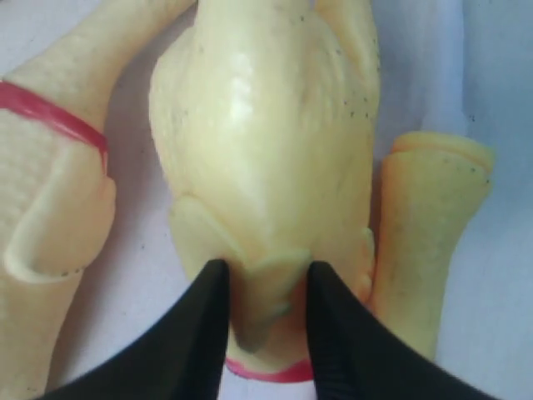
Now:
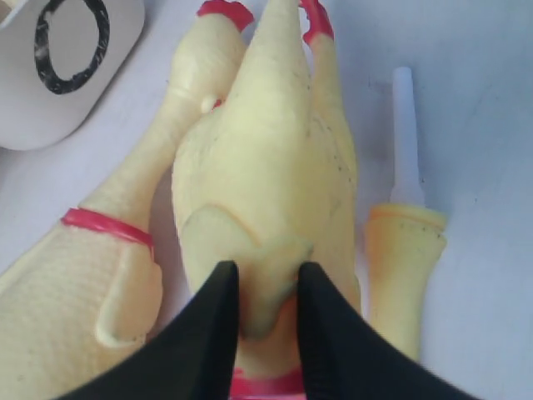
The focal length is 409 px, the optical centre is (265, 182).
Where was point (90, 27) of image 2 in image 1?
out of view
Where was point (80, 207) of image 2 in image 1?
[4, 79]
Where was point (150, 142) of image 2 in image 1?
[119, 5]
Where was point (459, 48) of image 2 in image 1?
out of view
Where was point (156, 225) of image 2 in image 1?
[117, 127]
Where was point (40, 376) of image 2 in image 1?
out of view
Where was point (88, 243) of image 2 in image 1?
[8, 131]
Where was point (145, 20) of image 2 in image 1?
out of view
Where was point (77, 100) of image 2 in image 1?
out of view
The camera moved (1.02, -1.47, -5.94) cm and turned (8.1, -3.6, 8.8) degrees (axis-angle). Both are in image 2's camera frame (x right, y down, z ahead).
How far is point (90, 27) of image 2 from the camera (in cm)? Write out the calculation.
In image 1: out of view, so can't triangulate
Estimated depth ≈ 25.7 cm
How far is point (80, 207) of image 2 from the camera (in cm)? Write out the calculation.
In image 1: (4, 79)
Lens distortion: small
With the camera's turn undone = (4, 79) rotated by (-8.1, 3.6, -8.8) degrees = (35, 178)
Disparity in x = 35 − 80 = -45 px
Pixels from centre = 35 − 265 = -230 px
Depth = (focal length × move right − pixels from centre × move ahead) / disparity = (409 × 1.02 − (-230) × (-5.94)) / (-45) = (417.18 − 1366.2) / (-45) = -949.02 / (-45) = 21.1 cm
